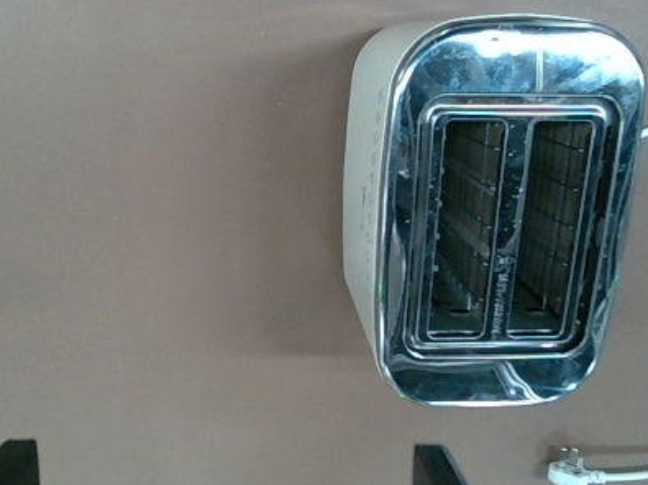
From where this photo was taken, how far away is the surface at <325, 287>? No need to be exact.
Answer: 0.58m
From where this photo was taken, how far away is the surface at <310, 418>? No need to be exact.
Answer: 0.62m
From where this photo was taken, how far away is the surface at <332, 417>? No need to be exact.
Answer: 0.63m
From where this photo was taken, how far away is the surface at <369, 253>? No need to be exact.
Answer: 0.42m
